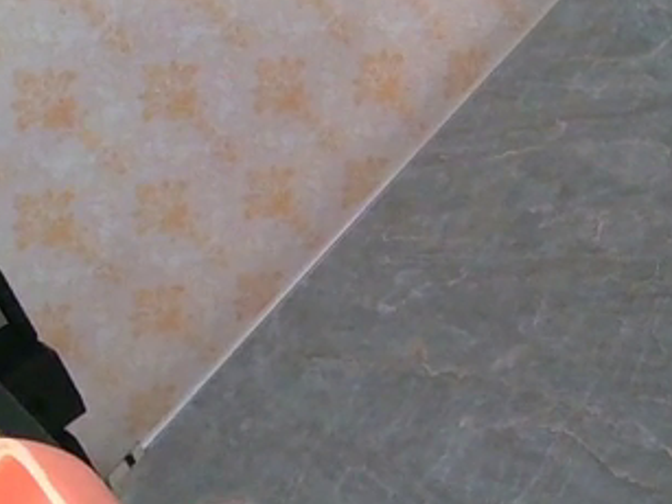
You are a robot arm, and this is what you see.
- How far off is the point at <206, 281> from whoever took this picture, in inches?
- Somewhere near 30.3 in.
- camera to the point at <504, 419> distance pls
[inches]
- About 18.4 in from the camera.
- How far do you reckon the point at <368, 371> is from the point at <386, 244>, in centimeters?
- Just about 12.4 cm.
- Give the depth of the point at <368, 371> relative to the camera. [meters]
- That's 0.572 m.
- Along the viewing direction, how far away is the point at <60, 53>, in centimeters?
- Roughly 66.9 cm.
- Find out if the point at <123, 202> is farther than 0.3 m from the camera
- yes
